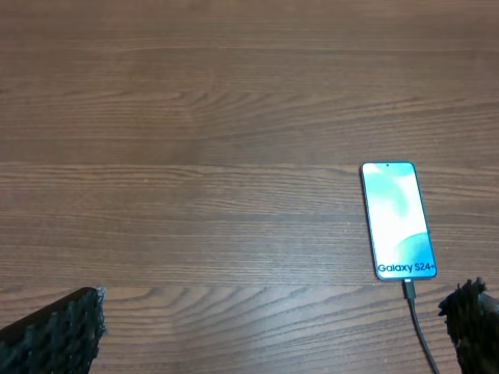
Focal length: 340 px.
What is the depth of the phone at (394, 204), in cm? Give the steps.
Physical size ≈ 15.7 cm
Edges: (388, 162), (407, 279)
Apparent size = √((407 − 388)² + (279 − 162)²) = 119 px
Distance = focal length × physical size ÷ apparent size = 340 × 15.7 ÷ 119 = 44.9 cm
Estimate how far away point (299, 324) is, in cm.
39.4
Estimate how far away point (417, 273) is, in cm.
41.3
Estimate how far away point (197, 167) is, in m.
0.465
